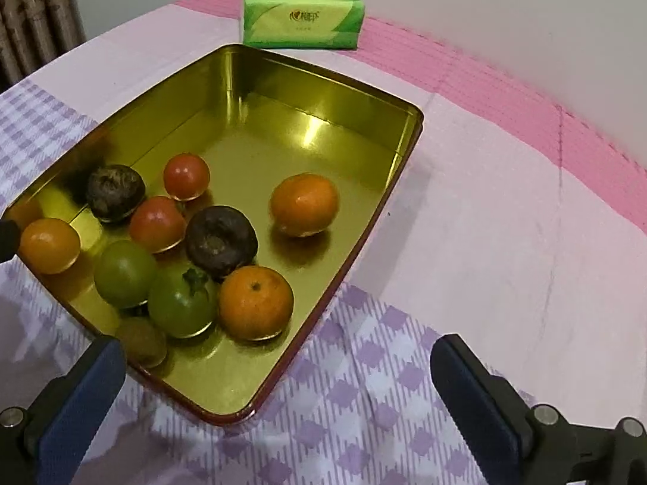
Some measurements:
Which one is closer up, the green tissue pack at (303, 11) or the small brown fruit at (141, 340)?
the small brown fruit
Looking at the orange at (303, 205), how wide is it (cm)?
approx. 4.0 cm
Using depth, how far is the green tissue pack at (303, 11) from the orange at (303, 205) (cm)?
approx. 26.0 cm
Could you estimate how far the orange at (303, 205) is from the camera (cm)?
approx. 20.0 cm
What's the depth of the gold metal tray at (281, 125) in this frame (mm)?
approx. 287 mm
